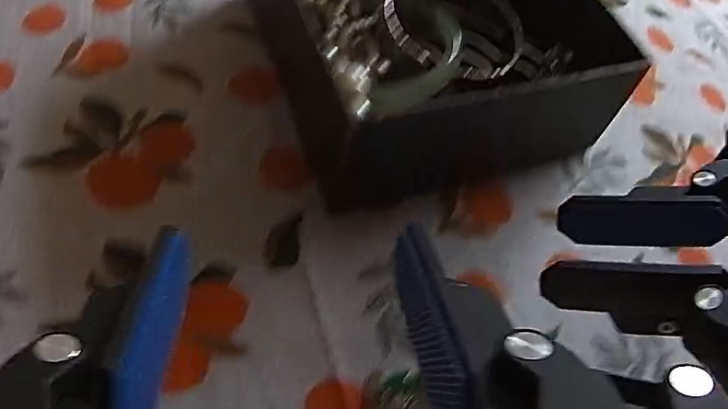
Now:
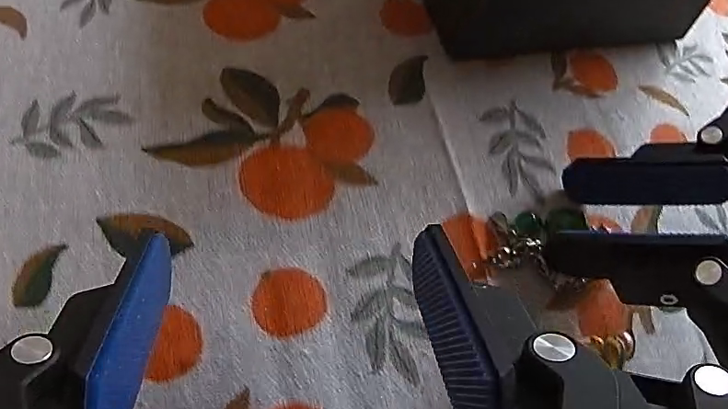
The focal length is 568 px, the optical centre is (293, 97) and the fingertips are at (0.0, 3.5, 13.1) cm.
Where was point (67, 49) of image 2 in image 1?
out of view
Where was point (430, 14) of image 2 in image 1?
[309, 163]
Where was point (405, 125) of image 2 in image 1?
[279, 291]
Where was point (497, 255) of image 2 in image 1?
out of view
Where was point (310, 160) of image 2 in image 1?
[186, 334]
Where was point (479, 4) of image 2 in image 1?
[337, 177]
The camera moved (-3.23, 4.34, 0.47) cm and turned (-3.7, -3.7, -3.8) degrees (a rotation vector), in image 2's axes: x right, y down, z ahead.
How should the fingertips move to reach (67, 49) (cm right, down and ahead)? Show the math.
Same point in image 1: out of view, so can't triangulate
Depth by eye ≈ 18.6 cm
Right of the camera ≈ -7.9 cm
Down from the camera ≈ -1.7 cm
From the fingertips = (right, down, depth) - fingertips = (-7.9, -1.7, 18.6) - (0.0, 3.5, 13.1) = (-7.9, -5.2, 5.5) cm
Is that point where the fingertips would close? no
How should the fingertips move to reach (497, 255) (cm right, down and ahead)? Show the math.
Same point in image 1: out of view, so can't triangulate
Depth by eye ≈ 15.3 cm
Right of the camera ≈ 5.9 cm
Down from the camera ≈ 4.6 cm
From the fingertips = (right, down, depth) - fingertips = (5.9, 4.6, 15.3) - (0.0, 3.5, 13.1) = (5.9, 1.1, 2.2) cm
Is that point where the fingertips would close? no
